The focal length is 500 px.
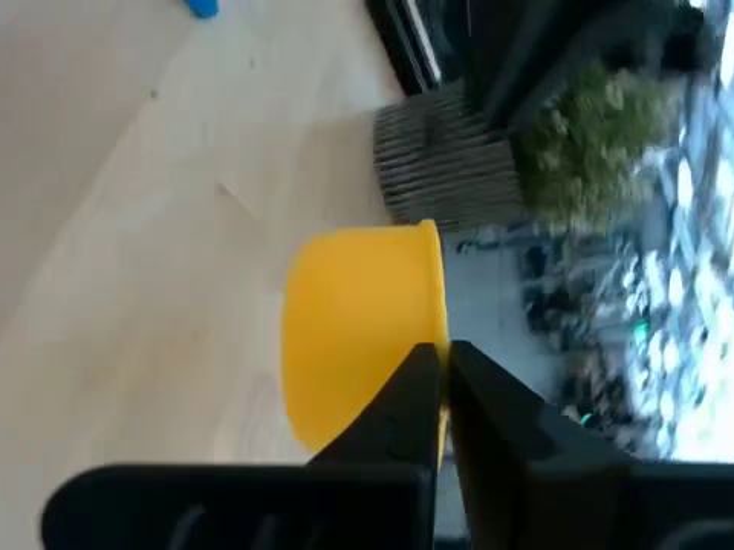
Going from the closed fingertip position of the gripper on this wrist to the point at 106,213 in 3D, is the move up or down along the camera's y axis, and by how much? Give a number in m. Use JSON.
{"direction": "up", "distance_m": 0.041}

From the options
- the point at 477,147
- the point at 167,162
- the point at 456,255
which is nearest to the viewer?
the point at 167,162

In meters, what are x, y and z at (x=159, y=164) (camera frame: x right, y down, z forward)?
(-0.085, -0.046, 0.207)

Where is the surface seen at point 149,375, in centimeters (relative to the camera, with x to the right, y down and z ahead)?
(-8.1, 3.7, 18.6)

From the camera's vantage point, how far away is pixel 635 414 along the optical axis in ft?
15.876

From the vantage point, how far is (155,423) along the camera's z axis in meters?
0.184

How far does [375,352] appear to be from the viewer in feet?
0.394

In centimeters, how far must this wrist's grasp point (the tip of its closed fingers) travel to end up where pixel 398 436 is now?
4.6

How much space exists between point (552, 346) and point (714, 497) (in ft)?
18.637

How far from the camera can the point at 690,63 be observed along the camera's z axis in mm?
220

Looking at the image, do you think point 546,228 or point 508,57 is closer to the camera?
point 508,57

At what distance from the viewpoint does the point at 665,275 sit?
15.769 ft

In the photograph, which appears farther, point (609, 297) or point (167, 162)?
point (609, 297)

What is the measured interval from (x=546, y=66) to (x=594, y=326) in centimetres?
551.2

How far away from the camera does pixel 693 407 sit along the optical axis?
4.534 m

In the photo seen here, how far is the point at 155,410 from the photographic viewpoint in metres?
0.185

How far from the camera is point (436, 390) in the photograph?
0.259 ft

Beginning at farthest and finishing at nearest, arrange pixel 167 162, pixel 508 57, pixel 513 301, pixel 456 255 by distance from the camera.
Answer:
1. pixel 513 301
2. pixel 456 255
3. pixel 167 162
4. pixel 508 57

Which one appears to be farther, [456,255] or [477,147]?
[456,255]

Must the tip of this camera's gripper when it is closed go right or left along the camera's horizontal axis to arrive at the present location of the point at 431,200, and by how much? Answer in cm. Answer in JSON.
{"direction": "right", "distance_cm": 4.0}

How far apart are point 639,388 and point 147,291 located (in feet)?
18.275

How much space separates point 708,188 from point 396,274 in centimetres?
554.6

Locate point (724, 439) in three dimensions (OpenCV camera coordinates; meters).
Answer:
(3.299, 1.518, 4.362)

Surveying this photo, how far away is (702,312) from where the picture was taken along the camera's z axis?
4.553 metres

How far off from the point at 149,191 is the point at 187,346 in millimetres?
64

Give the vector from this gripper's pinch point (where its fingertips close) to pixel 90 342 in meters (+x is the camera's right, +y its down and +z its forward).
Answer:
(-0.107, 0.004, 0.058)

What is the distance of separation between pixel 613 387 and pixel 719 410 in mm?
932
